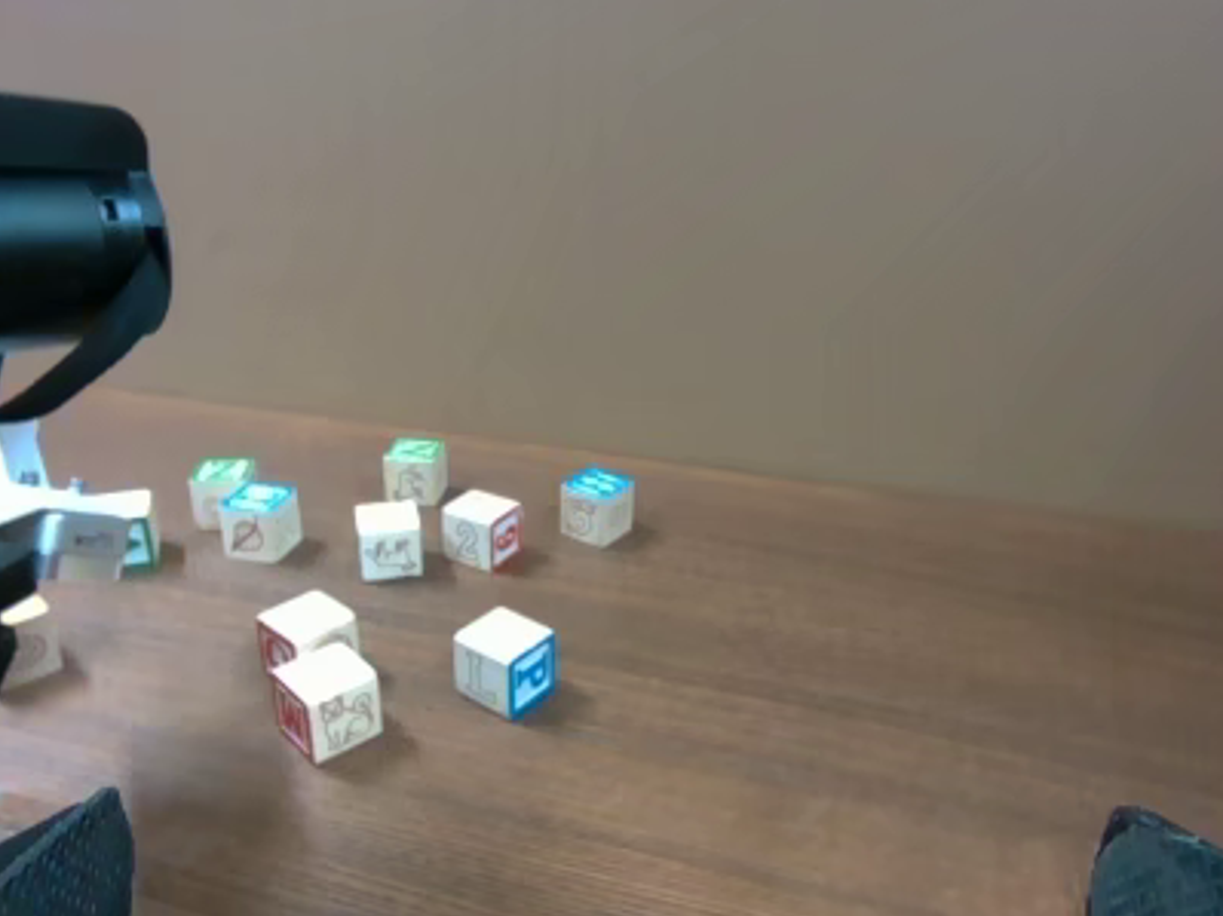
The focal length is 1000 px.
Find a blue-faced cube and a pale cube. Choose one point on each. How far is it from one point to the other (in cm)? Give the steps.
Blue-faced cube: pixel (504, 644), depth ≈ 39.9 cm
Pale cube: pixel (326, 681), depth ≈ 37.2 cm
Difference in the image plane ≈ 6.5 cm
Depth difference = 39.9 − 37.2 = 2.7 cm
Distance = √(difference in the image plane² + depth difference²) = √(6.5² + 2.7²) = 7.0 cm
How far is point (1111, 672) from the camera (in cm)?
44.5
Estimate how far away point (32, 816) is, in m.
0.344
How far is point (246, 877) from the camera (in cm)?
32.4
